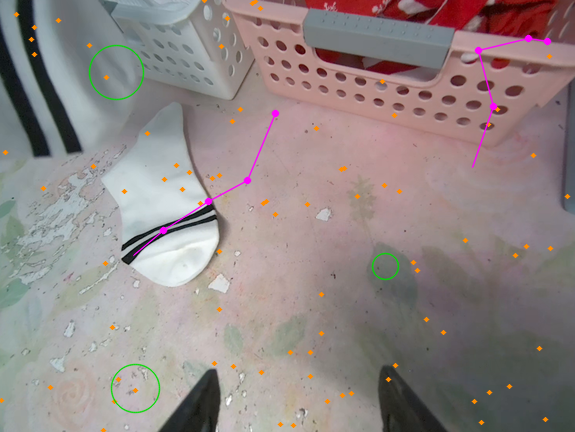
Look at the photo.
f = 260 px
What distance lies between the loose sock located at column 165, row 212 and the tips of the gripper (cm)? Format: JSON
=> {"result_cm": 18.5}
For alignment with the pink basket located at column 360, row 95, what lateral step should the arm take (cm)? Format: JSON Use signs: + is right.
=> {"right_cm": 5.2}
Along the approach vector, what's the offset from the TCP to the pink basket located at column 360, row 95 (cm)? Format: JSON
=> {"result_cm": 16.6}
